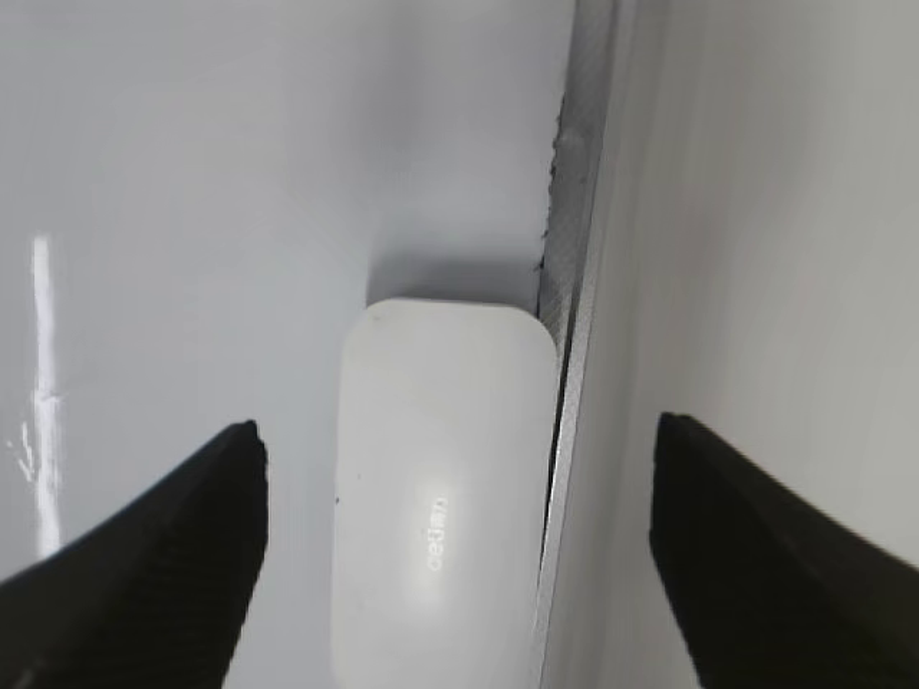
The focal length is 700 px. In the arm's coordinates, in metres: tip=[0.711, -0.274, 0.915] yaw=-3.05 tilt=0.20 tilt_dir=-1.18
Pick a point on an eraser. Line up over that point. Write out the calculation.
Eraser: pixel (442, 503)
Where the gripper would land: (469, 319)
Offset right in the picture ≈ -0.008 m
Offset up in the picture ≈ -0.066 m
Picture right, in the arm's axes = (cos(yaw), sin(yaw)) = (cos(-3.05), sin(-3.05)) = (-0.996, -0.091)
Picture up, in the arm's axes = (-sin(yaw), cos(yaw)) = (0.091, -0.996)
Move = offset right · picture right + offset up · picture up = -0.008 · (-0.996, -0.091) + (-0.066) · (0.091, -0.996) = (0.002, 0.066) m
Goal = tip + move = (0.711, -0.274) + (0.002, 0.066) = (0.713, -0.208) m
Length of the move = √(0.002² + 0.066²) = 0.066 m
Lined up before the move (within 0.02 m)? 0.066 ≥ 0.02, so no
